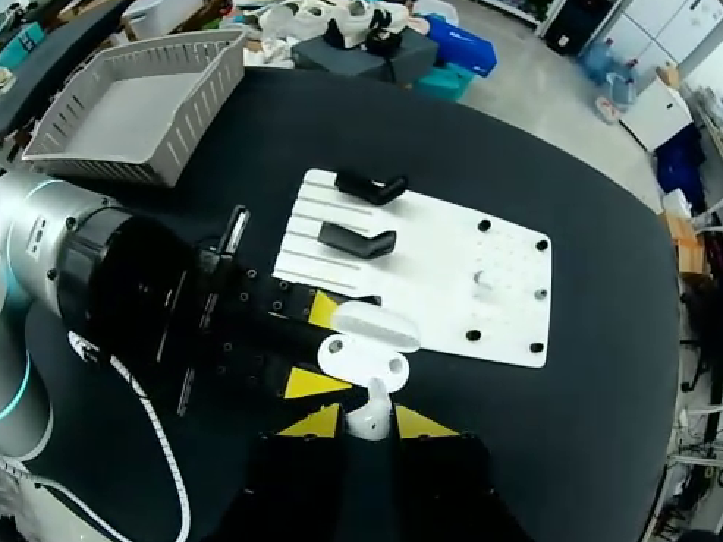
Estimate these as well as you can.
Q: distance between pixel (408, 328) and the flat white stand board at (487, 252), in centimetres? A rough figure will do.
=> 20 centimetres
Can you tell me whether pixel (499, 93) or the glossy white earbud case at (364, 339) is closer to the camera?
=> the glossy white earbud case at (364, 339)
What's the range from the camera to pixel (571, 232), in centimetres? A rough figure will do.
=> 35 centimetres
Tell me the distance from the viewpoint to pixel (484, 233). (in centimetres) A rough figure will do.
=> 32 centimetres
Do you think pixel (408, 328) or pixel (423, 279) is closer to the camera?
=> pixel (408, 328)
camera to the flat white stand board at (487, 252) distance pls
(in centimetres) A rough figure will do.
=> 31 centimetres
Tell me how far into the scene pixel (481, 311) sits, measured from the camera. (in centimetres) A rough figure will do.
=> 30 centimetres
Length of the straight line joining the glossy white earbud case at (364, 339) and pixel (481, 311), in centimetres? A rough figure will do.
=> 18 centimetres
